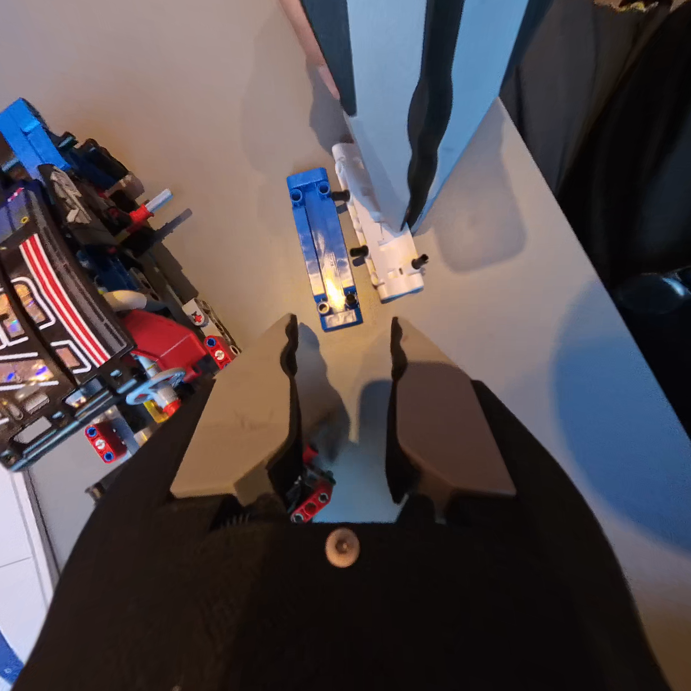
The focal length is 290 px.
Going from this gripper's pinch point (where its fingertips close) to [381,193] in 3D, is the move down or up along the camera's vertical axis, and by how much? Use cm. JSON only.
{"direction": "up", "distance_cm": 5.8}

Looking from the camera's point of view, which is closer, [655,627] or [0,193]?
[0,193]

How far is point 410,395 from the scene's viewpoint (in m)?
0.09

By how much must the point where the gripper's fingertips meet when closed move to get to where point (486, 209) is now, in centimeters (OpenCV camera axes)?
(8.1, -6.3, 1.3)

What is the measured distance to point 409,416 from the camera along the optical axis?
0.08 m

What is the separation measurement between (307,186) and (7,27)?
0.22 meters

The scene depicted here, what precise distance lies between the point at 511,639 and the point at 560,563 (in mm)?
18

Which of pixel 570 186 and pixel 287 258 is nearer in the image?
pixel 287 258

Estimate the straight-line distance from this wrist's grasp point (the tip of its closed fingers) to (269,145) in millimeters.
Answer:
115

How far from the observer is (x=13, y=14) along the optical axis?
181 millimetres

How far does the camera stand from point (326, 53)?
9.2cm

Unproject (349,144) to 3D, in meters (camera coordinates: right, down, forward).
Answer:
(0.002, -0.115, 0.165)

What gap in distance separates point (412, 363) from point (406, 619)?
0.07m

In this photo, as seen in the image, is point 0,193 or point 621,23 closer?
point 0,193

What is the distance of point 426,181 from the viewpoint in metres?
0.13

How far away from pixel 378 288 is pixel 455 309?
4.6 cm

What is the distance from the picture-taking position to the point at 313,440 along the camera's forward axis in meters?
0.17

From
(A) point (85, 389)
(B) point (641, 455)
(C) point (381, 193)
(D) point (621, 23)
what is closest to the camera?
(A) point (85, 389)

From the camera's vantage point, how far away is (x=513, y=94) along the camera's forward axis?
21.9 cm

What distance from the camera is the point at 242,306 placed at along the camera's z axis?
0.569 feet

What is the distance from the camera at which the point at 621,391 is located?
0.16m

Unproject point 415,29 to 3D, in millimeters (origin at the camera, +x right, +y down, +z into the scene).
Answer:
(22, -101, 92)

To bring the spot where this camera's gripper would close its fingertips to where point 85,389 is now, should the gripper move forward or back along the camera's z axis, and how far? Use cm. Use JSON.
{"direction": "back", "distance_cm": 4.4}

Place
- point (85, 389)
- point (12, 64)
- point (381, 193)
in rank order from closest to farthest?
1. point (85, 389)
2. point (381, 193)
3. point (12, 64)

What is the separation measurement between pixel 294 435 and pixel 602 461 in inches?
7.21

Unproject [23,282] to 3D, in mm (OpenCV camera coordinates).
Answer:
(-118, -23, 106)

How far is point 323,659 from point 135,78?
0.28 metres
